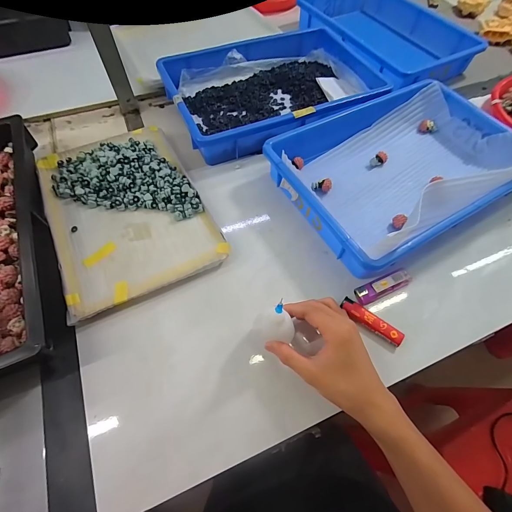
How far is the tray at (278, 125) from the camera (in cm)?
54.2
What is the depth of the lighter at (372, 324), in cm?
35.5
